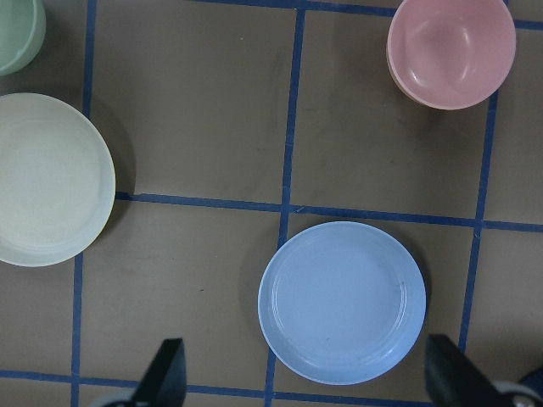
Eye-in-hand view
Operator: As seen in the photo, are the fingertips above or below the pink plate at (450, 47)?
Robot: Below.
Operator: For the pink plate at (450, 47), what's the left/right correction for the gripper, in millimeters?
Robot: 194 millimeters right.
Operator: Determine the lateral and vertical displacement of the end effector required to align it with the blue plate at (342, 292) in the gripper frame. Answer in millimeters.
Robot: 73 millimeters right / 91 millimeters down.
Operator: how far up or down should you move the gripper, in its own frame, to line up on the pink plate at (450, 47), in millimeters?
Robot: 206 millimeters up.
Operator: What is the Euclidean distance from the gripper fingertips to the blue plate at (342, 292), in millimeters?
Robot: Approx. 345 millimeters.
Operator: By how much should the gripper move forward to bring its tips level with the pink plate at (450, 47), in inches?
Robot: Approx. 12.8 inches.
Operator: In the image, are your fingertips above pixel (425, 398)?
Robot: Yes.
